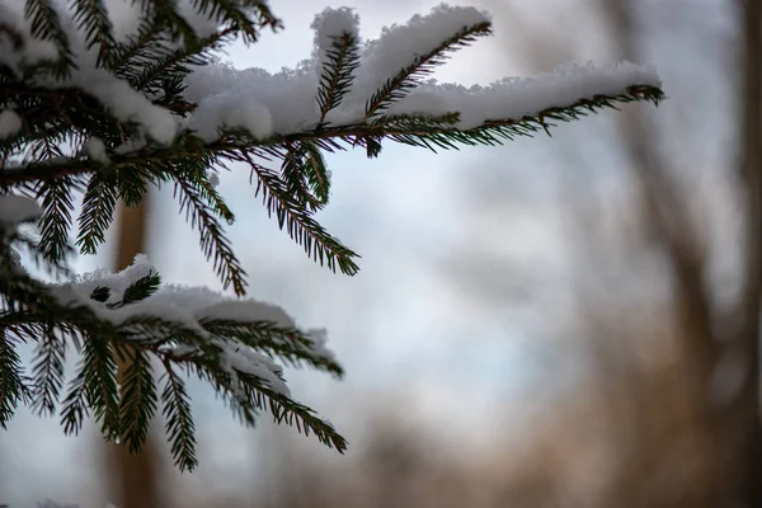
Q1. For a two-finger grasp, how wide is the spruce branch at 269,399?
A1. 0.027m.

